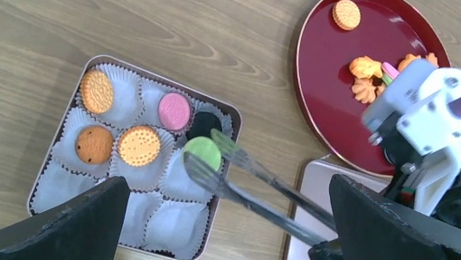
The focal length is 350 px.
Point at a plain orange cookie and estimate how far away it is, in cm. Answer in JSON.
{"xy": [139, 144], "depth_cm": 38.6}
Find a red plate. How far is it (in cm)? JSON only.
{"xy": [392, 31], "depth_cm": 57.6}
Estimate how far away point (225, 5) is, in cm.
48.0
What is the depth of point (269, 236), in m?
0.451
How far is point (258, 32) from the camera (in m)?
0.492
